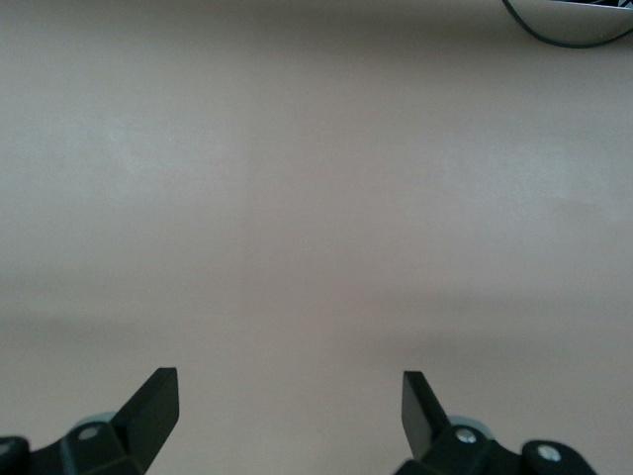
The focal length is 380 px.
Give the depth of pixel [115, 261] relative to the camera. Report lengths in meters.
0.561
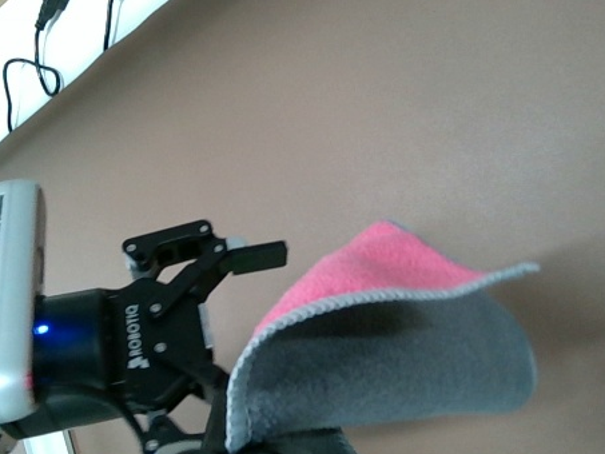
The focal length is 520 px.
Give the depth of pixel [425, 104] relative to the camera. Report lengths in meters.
0.473
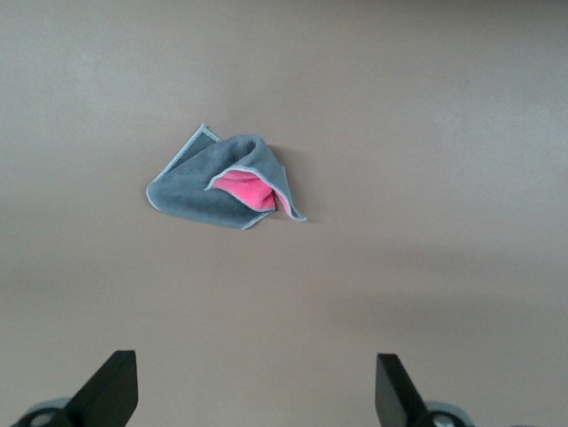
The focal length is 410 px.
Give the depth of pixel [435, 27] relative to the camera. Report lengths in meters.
0.525
